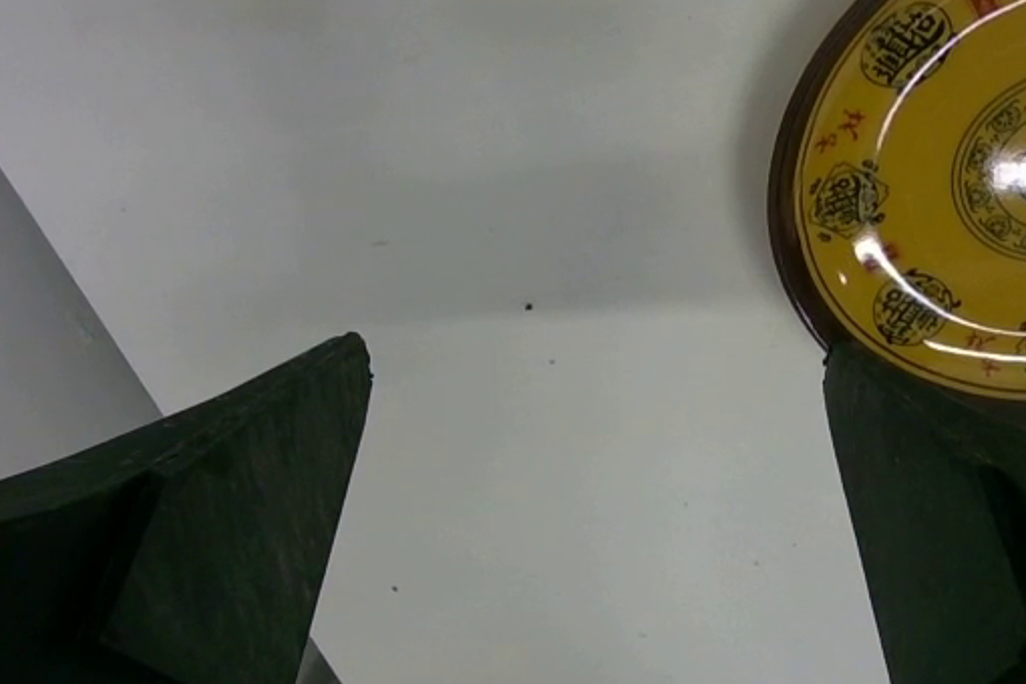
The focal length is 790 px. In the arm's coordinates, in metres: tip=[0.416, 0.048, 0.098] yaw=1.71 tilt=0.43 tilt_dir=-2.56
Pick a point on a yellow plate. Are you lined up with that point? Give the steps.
Yellow plate: pixel (1018, 172)
Where the gripper would land: (663, 183)
Gap right in the image ~ 0.092 m
Gap up in the image ~ 0.011 m
Image right, in the arm's axes = (cos(yaw), sin(yaw)) = (cos(1.71), sin(1.71)) = (-0.139, 0.990)
Image up, in the arm's axes = (-sin(yaw), cos(yaw)) = (-0.990, -0.139)
Move = gap right * image right + gap up * image up = 0.092 * (-0.139, 0.990) + 0.011 * (-0.990, -0.139) = (-0.024, 0.090) m
Target = tip + move = (0.416, 0.048) + (-0.024, 0.090) = (0.392, 0.138) m
Distance to move = sqrt((-0.024)**2 + 0.090**2) = 0.093 m
Lined up (within 0.02 m)? 0.093 >= 0.02, so no
